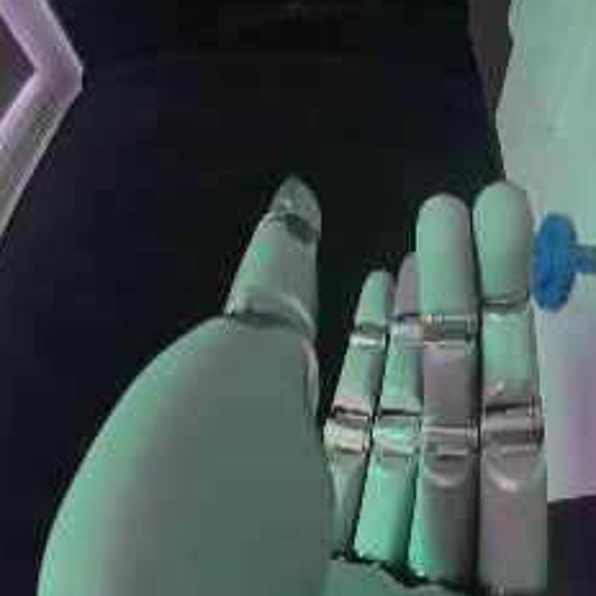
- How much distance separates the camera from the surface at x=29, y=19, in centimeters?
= 115.9
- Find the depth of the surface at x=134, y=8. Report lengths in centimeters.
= 119.3
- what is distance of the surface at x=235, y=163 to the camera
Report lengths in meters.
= 0.902
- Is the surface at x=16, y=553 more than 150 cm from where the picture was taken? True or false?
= False.
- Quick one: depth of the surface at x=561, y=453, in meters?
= 0.200
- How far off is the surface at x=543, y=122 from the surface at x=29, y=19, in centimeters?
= 195.4
